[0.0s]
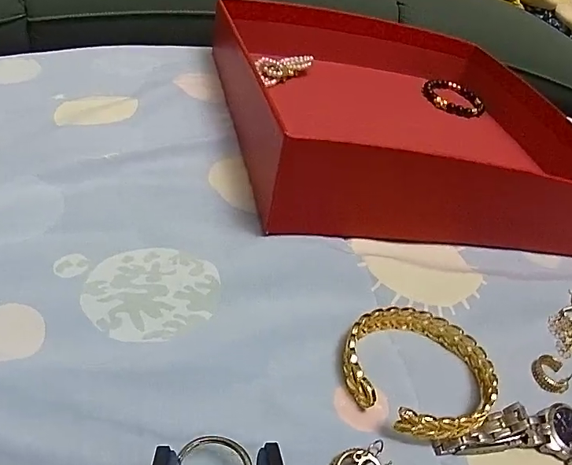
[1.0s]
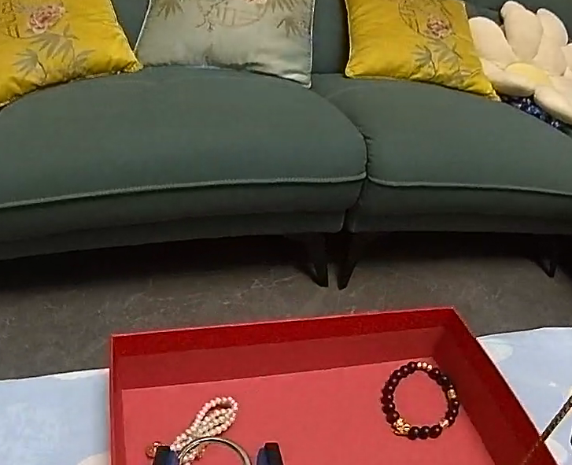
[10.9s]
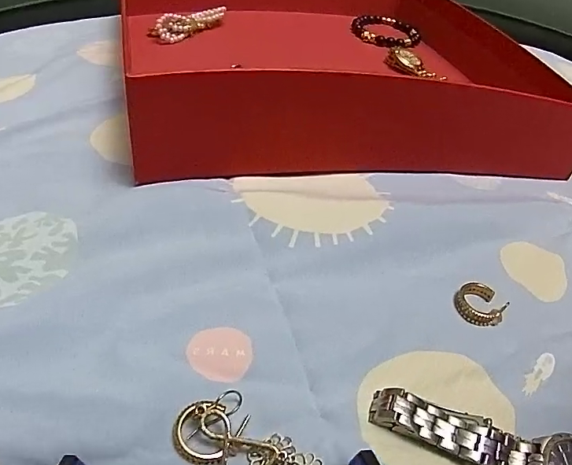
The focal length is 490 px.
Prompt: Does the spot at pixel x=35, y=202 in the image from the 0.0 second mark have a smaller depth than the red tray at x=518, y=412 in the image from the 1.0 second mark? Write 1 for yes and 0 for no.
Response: 1

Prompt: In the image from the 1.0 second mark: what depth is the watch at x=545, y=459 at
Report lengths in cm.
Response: 23.4cm

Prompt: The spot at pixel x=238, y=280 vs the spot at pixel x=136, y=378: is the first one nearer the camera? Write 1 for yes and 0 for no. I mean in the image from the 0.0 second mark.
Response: 0

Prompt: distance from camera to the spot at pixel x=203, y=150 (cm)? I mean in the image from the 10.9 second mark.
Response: 18.9cm

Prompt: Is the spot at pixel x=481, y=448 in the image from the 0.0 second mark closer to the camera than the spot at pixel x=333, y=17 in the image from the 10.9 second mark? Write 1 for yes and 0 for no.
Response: 1

